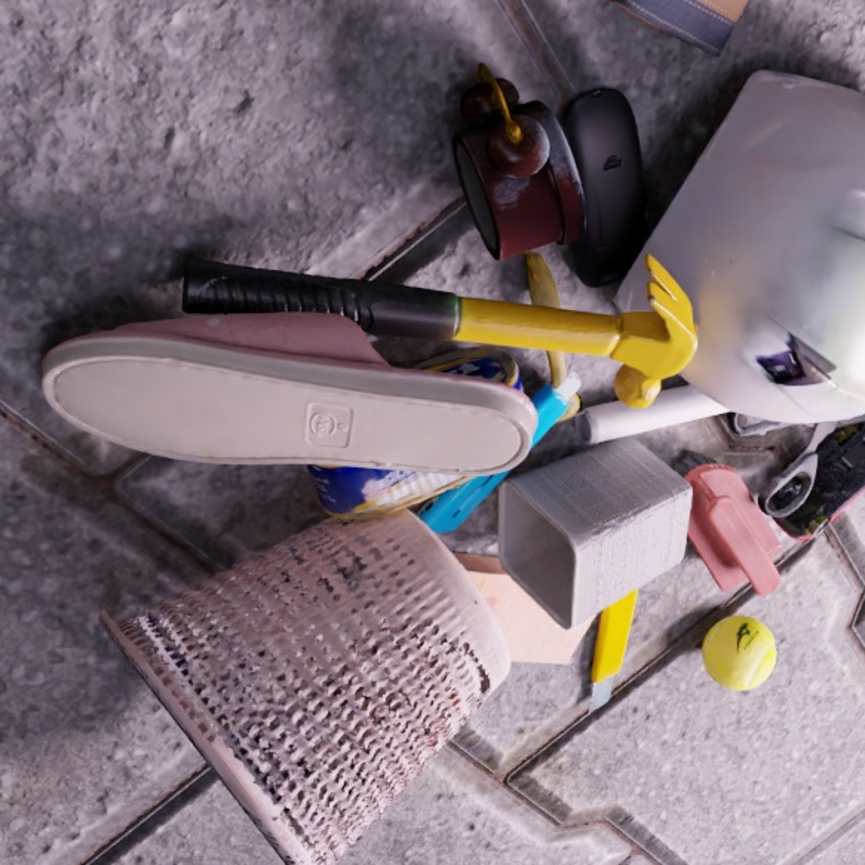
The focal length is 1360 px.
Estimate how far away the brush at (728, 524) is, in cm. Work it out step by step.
Edges: (682, 453), (774, 590)
Physical size parallel to the image plane: about 13.0 cm
Apparent size = sqrt((774 - 682)^2 + (590 - 453)^2) = 165 px
Distance from the camera = focal length * physical size / apparent size = 1360 * 13.0 / 165 = 107.2 cm
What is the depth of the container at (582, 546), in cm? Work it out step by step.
Edges: (510, 577), (671, 467)
Physical size parallel to the image plane: about 14.0 cm
Apparent size = sqrt((671 - 510)^2 + (577 - 467)^2) = 195 px
Distance from the camera = focal length * physical size / apparent size = 1360 * 14.0 / 195 = 97.6 cm
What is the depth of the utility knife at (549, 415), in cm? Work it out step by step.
Edges: (429, 529), (579, 379)
Physical size parallel to the image plane: about 14.4 cm
Apparent size = sqrt((579 - 429)^2 + (529 - 379)^2) = 212 px
Distance from the camera = focal length * physical size / apparent size = 1360 * 14.4 / 212 = 92.4 cm
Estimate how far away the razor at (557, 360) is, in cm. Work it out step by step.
Edges: (535, 252), (572, 417)
Physical size parallel to the image plane: about 11.2 cm
Apparent size = sqrt((572 - 535)^2 + (417 - 252)^2) = 169 px
Distance from the camera = focal length * physical size / apparent size = 1360 * 11.2 / 169 = 90.1 cm
